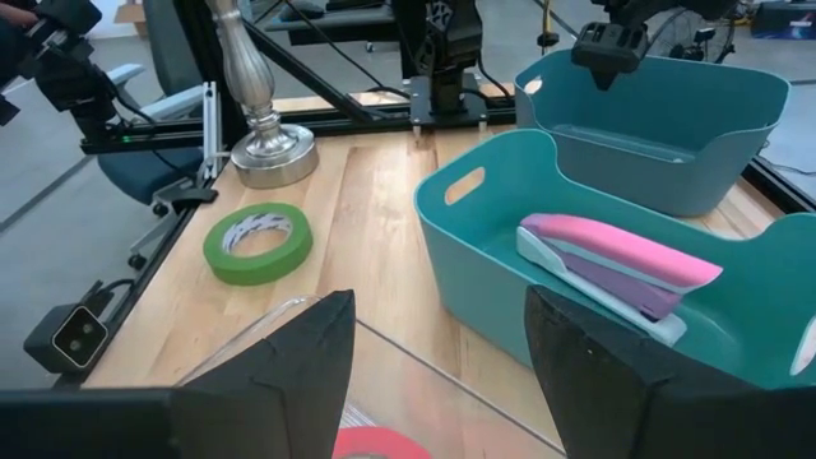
Operator: Would a small rightward step of the gripper, as seen by the wrist camera, shrink its side-to-side gap to the pink stapler?
Robot: yes
Operator: Suppose the green tape roll and the pink stapler swapped positions. From the camera's view, which side of the pink stapler would the green tape roll sit on, right or left?
Robot: right
Operator: To set a cup down right next to the green tape roll, which side of the image should it go on, left or right?
Robot: left
